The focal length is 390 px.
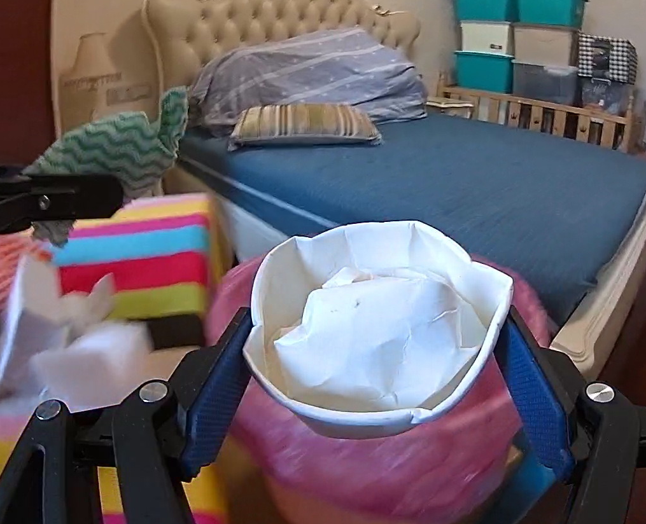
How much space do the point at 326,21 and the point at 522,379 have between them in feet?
8.48

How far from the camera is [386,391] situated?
9.8 centimetres

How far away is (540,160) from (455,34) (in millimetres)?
2484

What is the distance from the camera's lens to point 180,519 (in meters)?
0.05

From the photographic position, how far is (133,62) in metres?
1.70

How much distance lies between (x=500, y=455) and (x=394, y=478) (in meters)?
0.07

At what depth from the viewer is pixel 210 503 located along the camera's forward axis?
6.68 inches

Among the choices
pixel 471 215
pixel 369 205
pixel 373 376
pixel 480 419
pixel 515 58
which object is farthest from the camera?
pixel 515 58

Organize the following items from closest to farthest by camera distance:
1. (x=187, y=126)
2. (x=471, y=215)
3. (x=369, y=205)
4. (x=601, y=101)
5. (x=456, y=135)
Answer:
(x=471, y=215) < (x=369, y=205) < (x=456, y=135) < (x=187, y=126) < (x=601, y=101)

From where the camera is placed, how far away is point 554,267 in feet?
2.03

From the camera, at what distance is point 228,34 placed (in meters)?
1.85

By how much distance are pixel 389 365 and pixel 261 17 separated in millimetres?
2331

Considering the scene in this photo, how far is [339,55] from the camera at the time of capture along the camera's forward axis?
70.86 inches

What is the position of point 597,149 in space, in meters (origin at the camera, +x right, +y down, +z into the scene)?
(1.310, -0.515, 1.493)

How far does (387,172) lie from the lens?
108.6 cm

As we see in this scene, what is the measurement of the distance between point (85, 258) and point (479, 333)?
16.65 inches

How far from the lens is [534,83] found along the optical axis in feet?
8.31

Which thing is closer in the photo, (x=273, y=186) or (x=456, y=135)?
(x=273, y=186)

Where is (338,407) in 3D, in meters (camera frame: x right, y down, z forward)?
(0.003, 0.039, 0.101)

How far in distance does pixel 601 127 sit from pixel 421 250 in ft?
9.90

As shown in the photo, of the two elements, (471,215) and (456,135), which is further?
(456,135)

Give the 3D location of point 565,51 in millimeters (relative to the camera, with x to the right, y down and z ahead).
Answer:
(1787, -1558, 2214)

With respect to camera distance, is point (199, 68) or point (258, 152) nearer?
point (258, 152)
